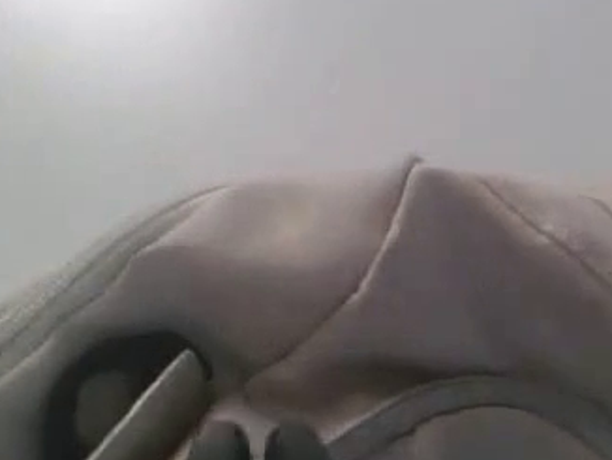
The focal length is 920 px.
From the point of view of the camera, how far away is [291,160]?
412mm

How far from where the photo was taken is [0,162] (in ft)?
1.530

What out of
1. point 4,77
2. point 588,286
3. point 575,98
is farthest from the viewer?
point 4,77

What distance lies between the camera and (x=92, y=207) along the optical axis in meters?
0.431

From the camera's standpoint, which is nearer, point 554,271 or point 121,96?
point 554,271

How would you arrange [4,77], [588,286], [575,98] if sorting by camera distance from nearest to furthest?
[588,286]
[575,98]
[4,77]

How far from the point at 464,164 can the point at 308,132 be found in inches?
2.88

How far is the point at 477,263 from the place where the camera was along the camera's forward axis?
21.3 cm

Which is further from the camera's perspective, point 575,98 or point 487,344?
point 575,98

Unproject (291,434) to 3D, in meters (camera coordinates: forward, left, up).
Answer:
(0.111, 0.002, -0.025)

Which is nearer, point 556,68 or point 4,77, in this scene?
point 556,68

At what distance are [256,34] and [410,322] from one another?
273mm

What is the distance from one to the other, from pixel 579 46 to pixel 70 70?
10.01 inches

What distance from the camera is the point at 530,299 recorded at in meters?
0.210

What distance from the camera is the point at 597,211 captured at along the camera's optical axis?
0.209 m

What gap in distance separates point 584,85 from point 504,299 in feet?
0.663

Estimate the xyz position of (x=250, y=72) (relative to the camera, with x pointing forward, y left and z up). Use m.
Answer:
(0.447, 0.027, 0.076)

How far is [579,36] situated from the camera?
1.318 ft

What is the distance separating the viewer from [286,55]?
1.462 feet

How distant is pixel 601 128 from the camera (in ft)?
1.231

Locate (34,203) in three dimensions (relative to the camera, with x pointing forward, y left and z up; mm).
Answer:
(444, 132, 13)

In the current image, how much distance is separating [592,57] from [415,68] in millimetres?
73
